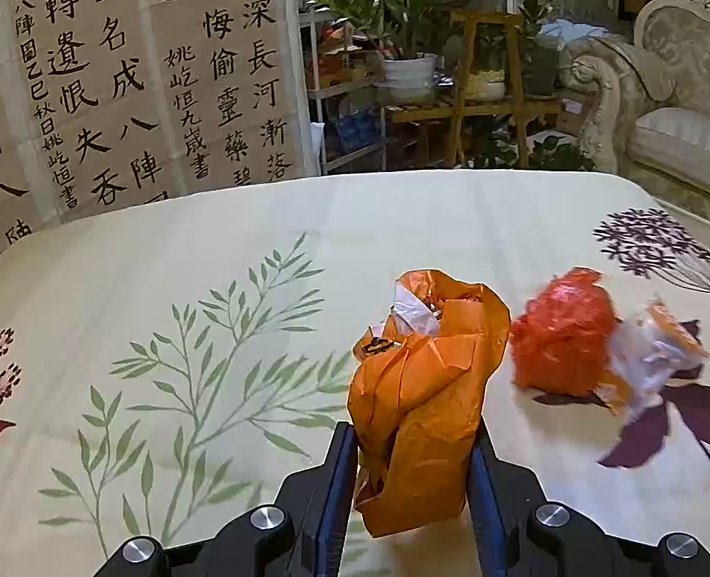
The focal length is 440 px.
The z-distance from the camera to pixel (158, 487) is 17.4 centimeters.
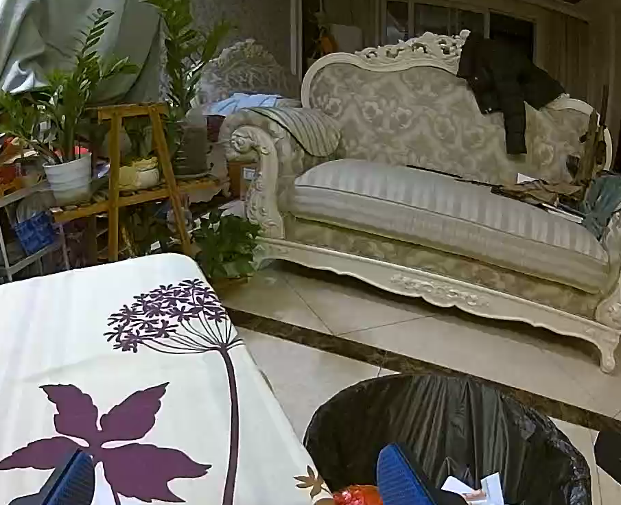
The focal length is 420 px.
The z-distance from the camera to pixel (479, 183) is 176.8 centimeters.
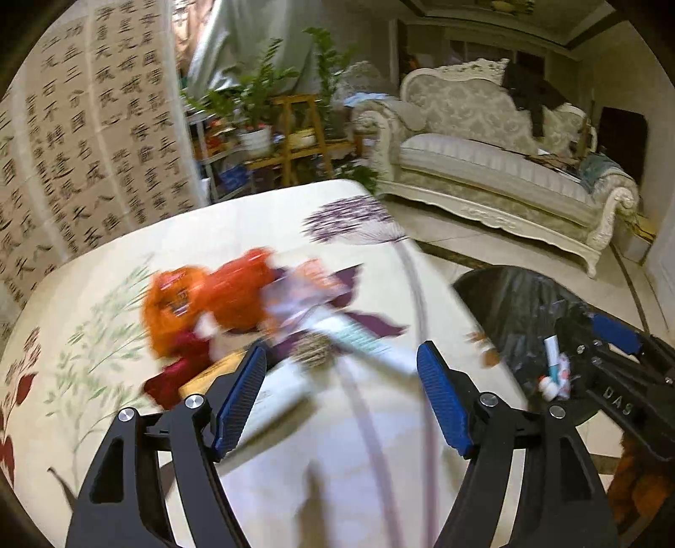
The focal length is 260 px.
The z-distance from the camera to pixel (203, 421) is 6.7 centimeters.
